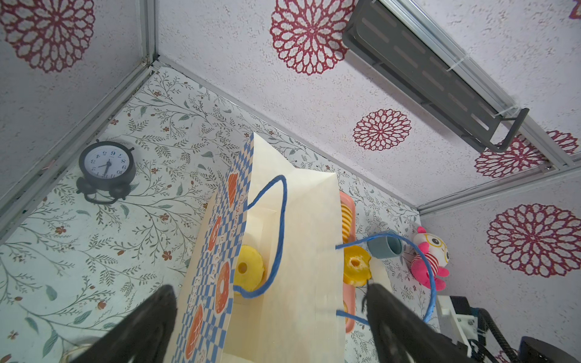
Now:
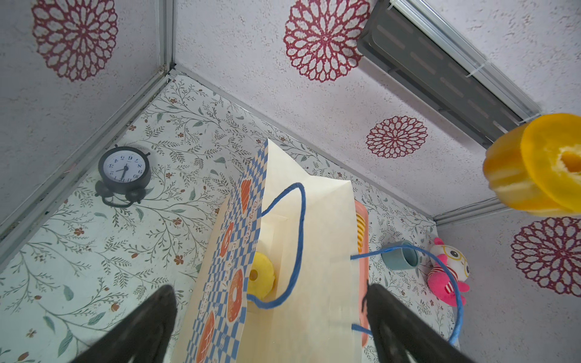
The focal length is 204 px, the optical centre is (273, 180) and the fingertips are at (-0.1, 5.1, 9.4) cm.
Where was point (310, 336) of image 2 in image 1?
[297, 325]
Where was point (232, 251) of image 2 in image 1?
[220, 245]
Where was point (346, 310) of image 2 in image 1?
[331, 297]
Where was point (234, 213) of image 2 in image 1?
[222, 207]
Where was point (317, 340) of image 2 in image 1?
[304, 328]
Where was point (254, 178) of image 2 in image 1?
[240, 172]
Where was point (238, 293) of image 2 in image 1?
[225, 285]
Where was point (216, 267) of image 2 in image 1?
[204, 261]
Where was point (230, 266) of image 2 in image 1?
[217, 259]
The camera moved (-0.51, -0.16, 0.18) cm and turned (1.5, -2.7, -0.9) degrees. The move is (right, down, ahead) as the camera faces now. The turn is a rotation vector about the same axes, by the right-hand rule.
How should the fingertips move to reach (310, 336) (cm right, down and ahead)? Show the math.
In image 1: (297, 325)
Lens distortion: small
Without the rotation = (297, 325) rotated by (-1.5, 2.7, 0.9) degrees = (305, 335)
Shift in x = 305 - 310 = -5 px, too small to triangulate
Depth ≈ 26.9 cm
Right of the camera ≈ 5.0 cm
Down from the camera ≈ 19.5 cm
Offset = (right, down, depth) - fingertips = (5.0, 19.5, 26.9) - (-0.1, 5.1, 9.4) = (5.1, 14.4, 17.5) cm
Between the fingers? no
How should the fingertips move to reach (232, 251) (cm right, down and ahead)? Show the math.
In image 1: (220, 245)
Lens distortion: small
Without the rotation = (220, 245) rotated by (-1.5, 2.7, 0.9) degrees = (229, 249)
Shift in x = 229 - 232 = -3 px, too small to triangulate
Depth ≈ 23.7 cm
Right of the camera ≈ -4.7 cm
Down from the camera ≈ 7.8 cm
Offset = (right, down, depth) - fingertips = (-4.7, 7.8, 23.7) - (-0.1, 5.1, 9.4) = (-4.6, 2.7, 14.3) cm
Between the fingers? no
